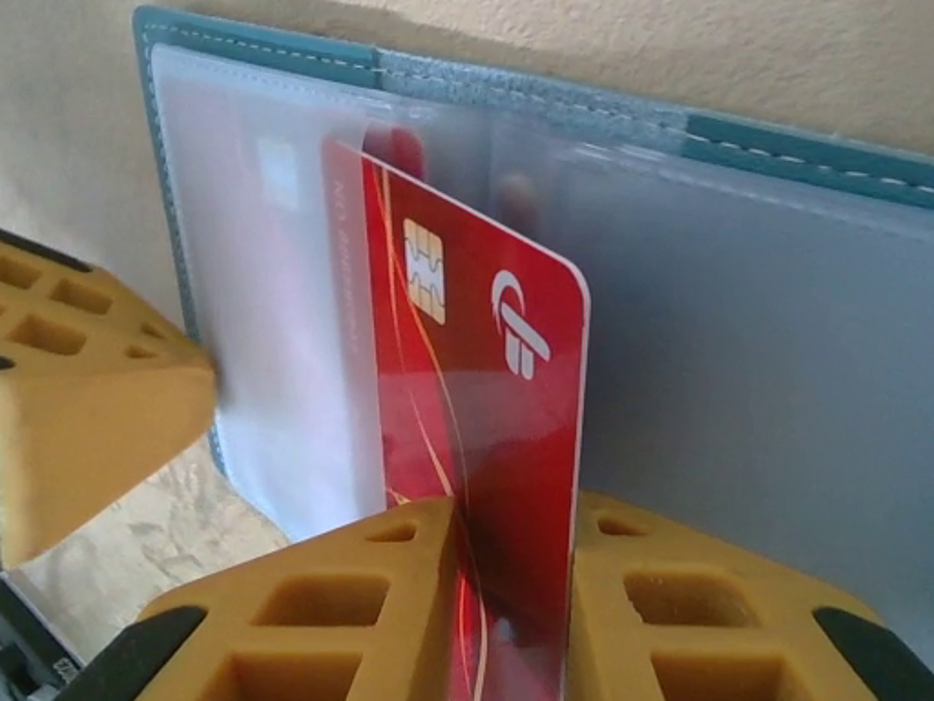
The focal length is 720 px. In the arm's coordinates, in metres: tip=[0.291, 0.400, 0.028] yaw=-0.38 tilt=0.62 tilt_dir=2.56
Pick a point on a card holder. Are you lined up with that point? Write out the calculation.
Card holder: at (874, 382)
Spot straight below the gripper: (509, 526)
Error right in the image ≈ 0.037 m
Error up in the image ≈ 0.027 m
Image right, in the arm's axes = (cos(yaw), sin(yaw)) = (cos(-0.38), sin(-0.38)) = (0.929, -0.371)
Image up, in the arm's axes = (-sin(yaw), cos(yaw)) = (0.371, 0.929)
Move = error right × image right + error up × image up = 0.037 × (0.929, -0.371) + 0.027 × (0.371, 0.929) = (0.044, 0.011) m
Target = tip + move = (0.291, 0.400) + (0.044, 0.011) = (0.335, 0.411) m
Distance to move = √(0.044² + 0.011²) = 0.045 m
Lined up (within 0.02 m)? 0.045 ≥ 0.02, so no
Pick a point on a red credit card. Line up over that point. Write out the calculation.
Red credit card: at (473, 382)
Spot straight below the gripper: (509, 526)
Error right in the image ≈ -0.001 m
Error up in the image ≈ 0.023 m
Image right, in the arm's axes = (cos(yaw), sin(yaw)) = (cos(-0.38), sin(-0.38)) = (0.929, -0.371)
Image up, in the arm's axes = (-sin(yaw), cos(yaw)) = (0.371, 0.929)
Move = error right × image right + error up × image up = -0.001 × (0.929, -0.371) + 0.023 × (0.371, 0.929) = (0.008, 0.022) m
Target = tip + move = (0.291, 0.400) + (0.008, 0.022) = (0.299, 0.422) m
Distance to move = √(0.008² + 0.022²) = 0.023 m
Lined up before moving (within 0.02 m)? 0.023 ≥ 0.02, so no
